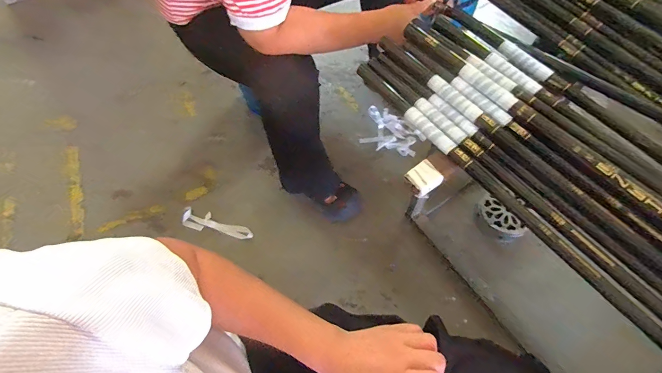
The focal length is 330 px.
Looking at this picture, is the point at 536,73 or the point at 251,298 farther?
the point at 536,73

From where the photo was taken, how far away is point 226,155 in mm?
1081

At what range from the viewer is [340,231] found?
877 mm

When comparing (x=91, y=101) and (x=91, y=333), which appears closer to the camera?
(x=91, y=333)

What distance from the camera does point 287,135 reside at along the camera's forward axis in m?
0.891

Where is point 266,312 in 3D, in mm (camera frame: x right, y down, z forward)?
(-75, 146, 380)

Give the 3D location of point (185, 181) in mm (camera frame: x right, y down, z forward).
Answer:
(-466, -16, 1048)

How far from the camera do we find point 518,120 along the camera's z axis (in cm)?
42.6

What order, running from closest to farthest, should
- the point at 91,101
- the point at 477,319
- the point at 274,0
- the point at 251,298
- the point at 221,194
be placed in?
1. the point at 251,298
2. the point at 274,0
3. the point at 477,319
4. the point at 221,194
5. the point at 91,101

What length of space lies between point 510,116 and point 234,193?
798mm

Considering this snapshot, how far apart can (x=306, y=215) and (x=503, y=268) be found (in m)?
0.520

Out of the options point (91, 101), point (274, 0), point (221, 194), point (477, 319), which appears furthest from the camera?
point (91, 101)

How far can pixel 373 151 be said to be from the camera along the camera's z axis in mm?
1046

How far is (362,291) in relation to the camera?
856 mm

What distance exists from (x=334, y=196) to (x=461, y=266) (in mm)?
382

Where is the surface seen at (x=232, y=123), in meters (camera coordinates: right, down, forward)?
(-0.329, -0.212, 1.096)

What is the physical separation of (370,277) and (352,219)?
160 mm

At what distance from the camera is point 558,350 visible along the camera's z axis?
0.700 meters

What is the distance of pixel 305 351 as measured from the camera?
366 millimetres

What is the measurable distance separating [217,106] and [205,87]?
119mm

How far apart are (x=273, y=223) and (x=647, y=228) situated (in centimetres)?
76.9

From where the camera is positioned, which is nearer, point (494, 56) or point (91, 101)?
point (494, 56)

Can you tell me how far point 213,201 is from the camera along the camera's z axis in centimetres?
101.3
